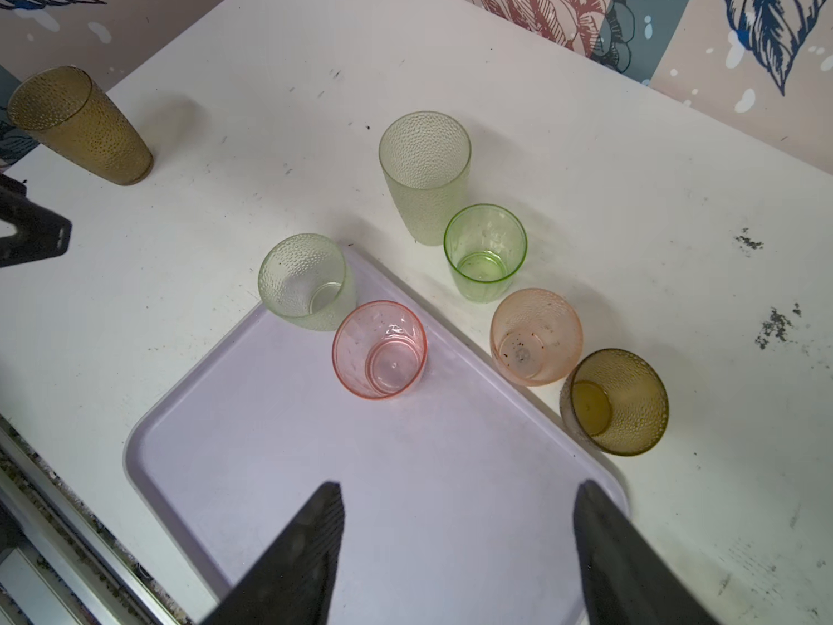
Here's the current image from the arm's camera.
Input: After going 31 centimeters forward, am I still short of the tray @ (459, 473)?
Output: No.
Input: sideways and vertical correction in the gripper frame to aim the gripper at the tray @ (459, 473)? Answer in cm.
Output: right 0.2 and down 20.1
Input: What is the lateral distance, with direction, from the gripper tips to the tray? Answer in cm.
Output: right 0.2
